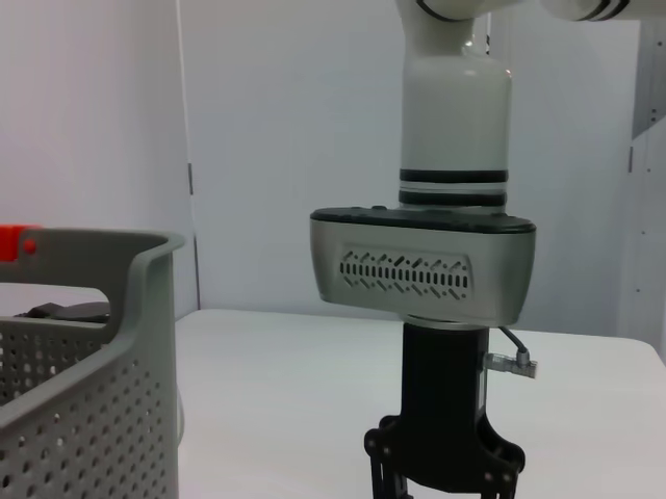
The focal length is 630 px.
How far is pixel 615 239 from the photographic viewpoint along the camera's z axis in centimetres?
79.8

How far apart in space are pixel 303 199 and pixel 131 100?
0.247 m

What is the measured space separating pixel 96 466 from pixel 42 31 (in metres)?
0.468

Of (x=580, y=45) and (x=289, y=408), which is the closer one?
(x=289, y=408)

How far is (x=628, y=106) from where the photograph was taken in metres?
0.765

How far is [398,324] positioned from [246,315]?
0.679 feet

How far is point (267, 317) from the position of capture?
0.846 m

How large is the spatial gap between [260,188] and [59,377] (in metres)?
0.621

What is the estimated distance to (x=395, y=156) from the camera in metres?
0.818

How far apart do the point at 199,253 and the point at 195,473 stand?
46.2 cm

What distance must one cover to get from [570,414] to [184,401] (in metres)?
0.346

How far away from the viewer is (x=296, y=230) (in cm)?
86.2

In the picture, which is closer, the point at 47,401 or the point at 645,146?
the point at 47,401

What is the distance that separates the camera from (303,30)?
0.805 meters

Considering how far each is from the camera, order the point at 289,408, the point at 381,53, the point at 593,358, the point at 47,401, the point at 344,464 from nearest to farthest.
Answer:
the point at 47,401, the point at 344,464, the point at 289,408, the point at 593,358, the point at 381,53

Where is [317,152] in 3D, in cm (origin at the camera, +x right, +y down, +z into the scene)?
(-1.1, -13.4, 83.5)

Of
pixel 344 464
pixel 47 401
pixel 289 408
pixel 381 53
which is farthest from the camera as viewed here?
pixel 381 53

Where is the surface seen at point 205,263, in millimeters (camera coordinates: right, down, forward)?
(-170, 14, 897)

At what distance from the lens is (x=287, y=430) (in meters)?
0.533

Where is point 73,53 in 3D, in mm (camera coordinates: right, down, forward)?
(-254, -202, 645)

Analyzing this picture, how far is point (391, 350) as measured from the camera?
28.10 inches

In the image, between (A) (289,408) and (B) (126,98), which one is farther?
(B) (126,98)

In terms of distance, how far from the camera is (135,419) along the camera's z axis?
0.316 m
